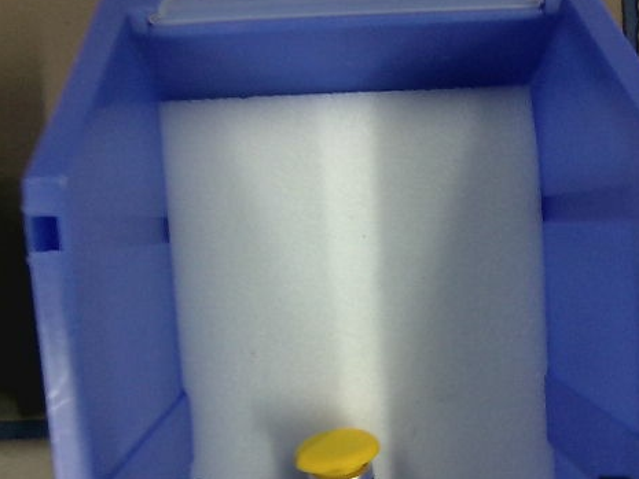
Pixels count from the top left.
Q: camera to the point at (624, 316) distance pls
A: 22.3 centimetres
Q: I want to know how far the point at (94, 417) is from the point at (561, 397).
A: 19.6 centimetres
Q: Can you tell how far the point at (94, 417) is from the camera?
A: 20.3 centimetres
